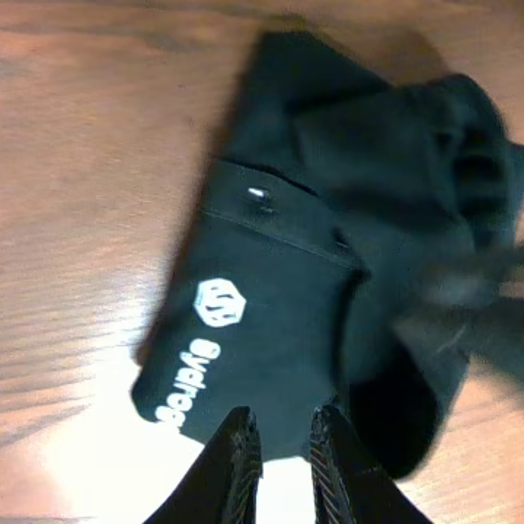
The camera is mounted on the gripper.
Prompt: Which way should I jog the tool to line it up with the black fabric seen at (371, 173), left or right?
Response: right

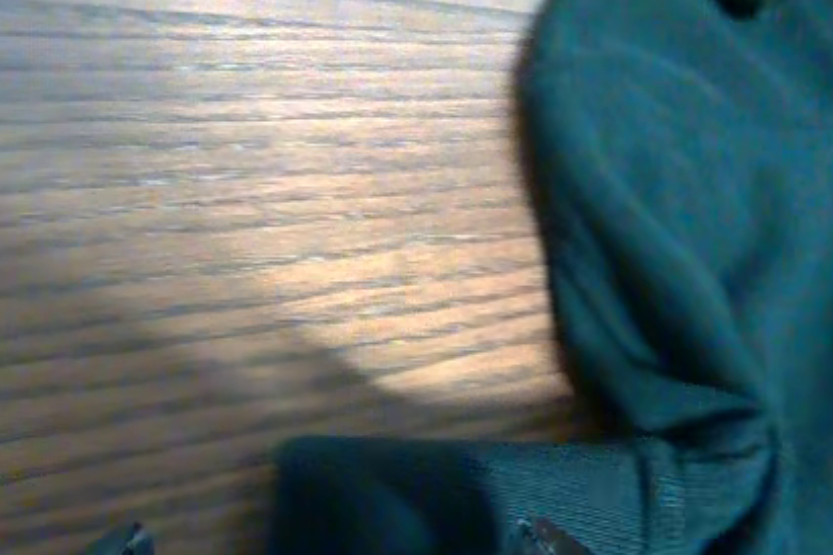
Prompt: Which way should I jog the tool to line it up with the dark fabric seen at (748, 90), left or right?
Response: right

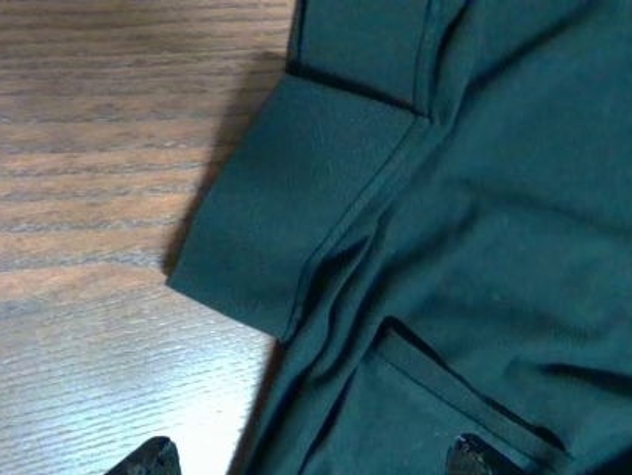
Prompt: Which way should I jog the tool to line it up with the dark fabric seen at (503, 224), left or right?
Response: right

